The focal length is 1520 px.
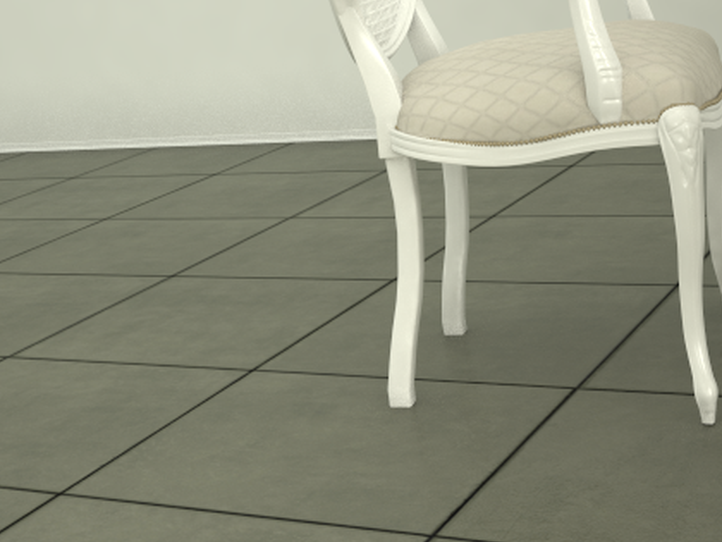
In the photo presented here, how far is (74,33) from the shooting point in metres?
5.70

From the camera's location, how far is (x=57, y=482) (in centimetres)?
234

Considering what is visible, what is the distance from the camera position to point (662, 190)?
3.91 metres

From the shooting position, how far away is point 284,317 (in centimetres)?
313

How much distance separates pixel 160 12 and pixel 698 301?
3.59m

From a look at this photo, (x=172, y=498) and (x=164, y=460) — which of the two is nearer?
(x=172, y=498)

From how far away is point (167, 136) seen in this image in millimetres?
5634

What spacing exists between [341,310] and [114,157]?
101 inches

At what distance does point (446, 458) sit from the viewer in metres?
2.28

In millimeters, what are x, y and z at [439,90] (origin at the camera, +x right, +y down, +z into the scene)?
(121, -281, 2361)

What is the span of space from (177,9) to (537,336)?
302 centimetres

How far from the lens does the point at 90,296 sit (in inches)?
137

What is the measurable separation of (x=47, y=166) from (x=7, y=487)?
3.28 meters

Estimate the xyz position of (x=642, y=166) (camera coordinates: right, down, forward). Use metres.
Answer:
(0.77, -0.29, 4.24)

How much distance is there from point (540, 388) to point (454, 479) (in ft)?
1.28

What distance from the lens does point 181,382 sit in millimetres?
2774

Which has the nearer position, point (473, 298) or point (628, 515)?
point (628, 515)

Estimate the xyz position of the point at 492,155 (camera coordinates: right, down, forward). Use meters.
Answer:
(0.20, -0.17, 2.31)

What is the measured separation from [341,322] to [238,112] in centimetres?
255

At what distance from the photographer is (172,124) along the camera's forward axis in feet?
18.4

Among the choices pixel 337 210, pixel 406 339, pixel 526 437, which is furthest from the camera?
pixel 337 210

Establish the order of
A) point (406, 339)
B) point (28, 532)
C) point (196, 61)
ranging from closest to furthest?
point (28, 532)
point (406, 339)
point (196, 61)
